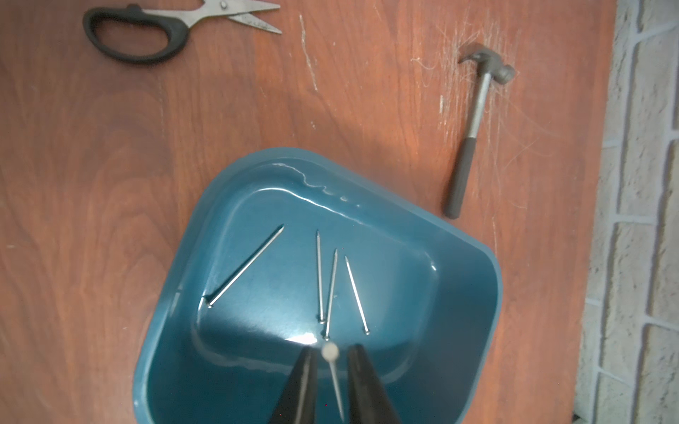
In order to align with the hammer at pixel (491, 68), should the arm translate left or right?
Pretty sure it's right.
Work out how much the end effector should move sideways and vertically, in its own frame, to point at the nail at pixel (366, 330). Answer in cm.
The gripper should go 2.9 centimetres to the right and 10.6 centimetres down.
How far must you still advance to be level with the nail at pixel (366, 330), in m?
Around 0.092 metres to go.
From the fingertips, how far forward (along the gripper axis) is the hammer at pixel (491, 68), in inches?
8.9 inches along the approach axis.
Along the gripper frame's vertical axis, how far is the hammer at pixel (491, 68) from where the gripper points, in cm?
It's 10.3 centimetres up.
